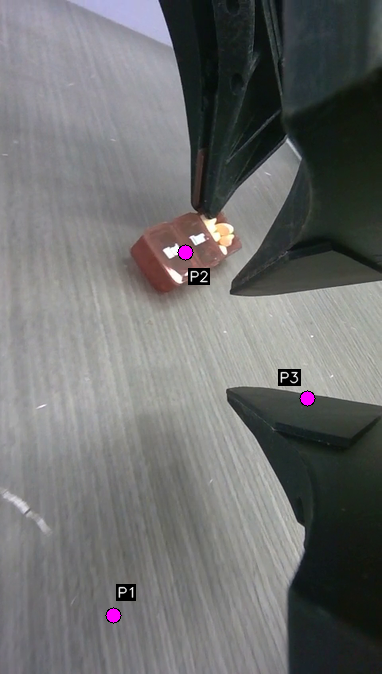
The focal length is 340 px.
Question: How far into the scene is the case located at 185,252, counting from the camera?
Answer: 219 millimetres

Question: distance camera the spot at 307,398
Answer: 121 millimetres

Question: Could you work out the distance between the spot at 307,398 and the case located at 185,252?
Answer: 132 millimetres

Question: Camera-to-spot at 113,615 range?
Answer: 121 millimetres

